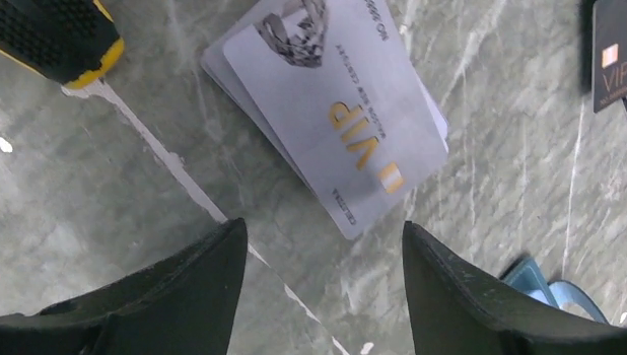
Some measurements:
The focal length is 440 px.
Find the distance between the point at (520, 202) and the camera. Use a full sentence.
From where the picture was taken, the point at (520, 202) is about 22 cm away.
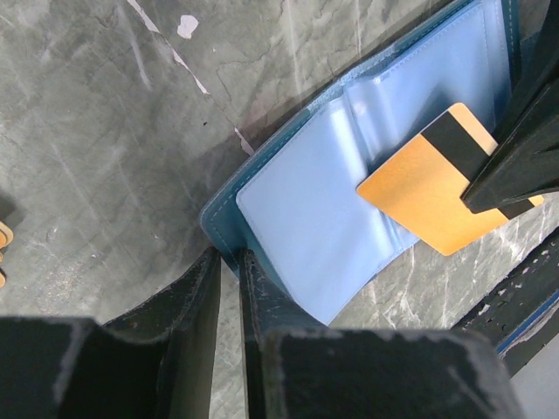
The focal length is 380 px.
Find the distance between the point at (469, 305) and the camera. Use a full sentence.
From where the picture was taken, the point at (469, 305) is about 27 cm away.
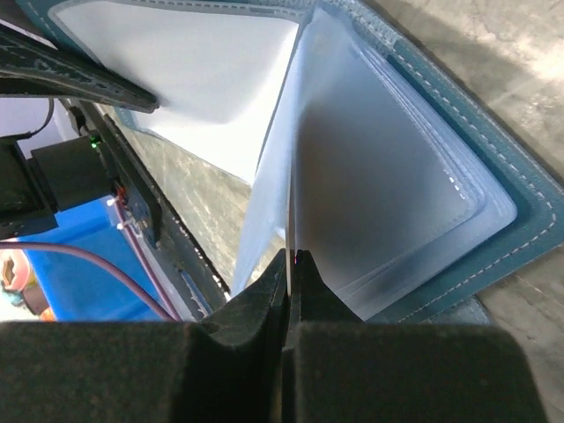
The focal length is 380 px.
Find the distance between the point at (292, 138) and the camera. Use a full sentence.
From where the picture was taken, the point at (292, 138) is about 13 cm away.
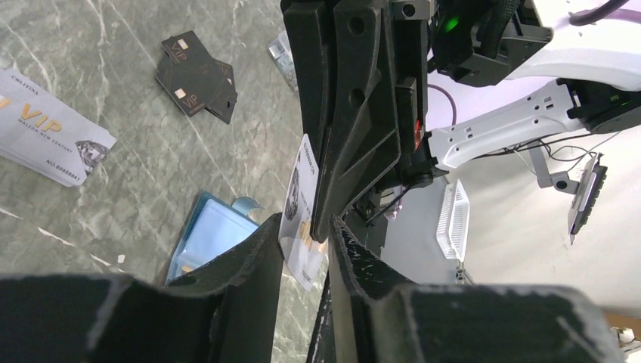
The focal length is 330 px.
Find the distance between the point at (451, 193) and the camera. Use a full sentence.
From where the picture was taken, the point at (451, 193) is about 97 cm away.
